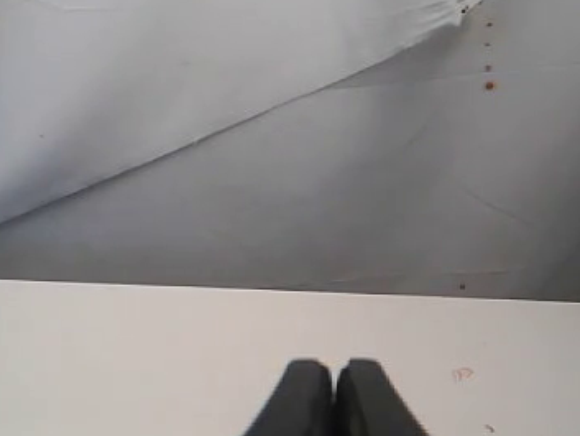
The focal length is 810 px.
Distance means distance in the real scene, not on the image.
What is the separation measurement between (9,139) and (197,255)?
265 mm

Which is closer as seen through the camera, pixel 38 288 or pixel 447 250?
pixel 38 288

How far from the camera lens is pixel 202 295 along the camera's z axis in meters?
0.72

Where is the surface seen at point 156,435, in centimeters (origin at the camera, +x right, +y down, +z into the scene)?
(-8.4, 13.8, 51.8)

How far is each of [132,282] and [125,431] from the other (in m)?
0.55

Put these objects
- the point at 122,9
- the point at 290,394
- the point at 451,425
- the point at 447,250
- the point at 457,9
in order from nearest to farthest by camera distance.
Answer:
the point at 290,394 → the point at 451,425 → the point at 457,9 → the point at 122,9 → the point at 447,250

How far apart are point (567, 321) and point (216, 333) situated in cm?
28.7

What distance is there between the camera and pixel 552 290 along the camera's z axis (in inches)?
39.09

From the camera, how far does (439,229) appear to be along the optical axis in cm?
98.3

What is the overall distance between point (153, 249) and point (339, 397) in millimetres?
953

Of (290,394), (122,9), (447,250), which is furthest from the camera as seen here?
(447,250)

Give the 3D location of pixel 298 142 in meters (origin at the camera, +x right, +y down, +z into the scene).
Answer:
(0.010, -0.090, 0.965)

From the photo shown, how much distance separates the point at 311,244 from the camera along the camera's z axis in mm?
1010

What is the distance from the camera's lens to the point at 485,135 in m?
0.94

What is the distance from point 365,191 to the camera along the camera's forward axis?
976 millimetres

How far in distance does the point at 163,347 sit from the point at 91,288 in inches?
5.52

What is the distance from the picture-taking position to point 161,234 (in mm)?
1028

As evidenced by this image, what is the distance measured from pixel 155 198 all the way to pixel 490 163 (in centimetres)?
41.0

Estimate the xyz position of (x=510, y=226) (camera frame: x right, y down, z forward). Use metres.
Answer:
(0.266, 0.010, 0.971)

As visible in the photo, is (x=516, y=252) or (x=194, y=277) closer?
(x=516, y=252)

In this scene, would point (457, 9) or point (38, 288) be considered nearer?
point (38, 288)

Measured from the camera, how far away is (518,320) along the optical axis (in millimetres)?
662

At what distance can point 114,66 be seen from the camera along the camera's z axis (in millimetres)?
955
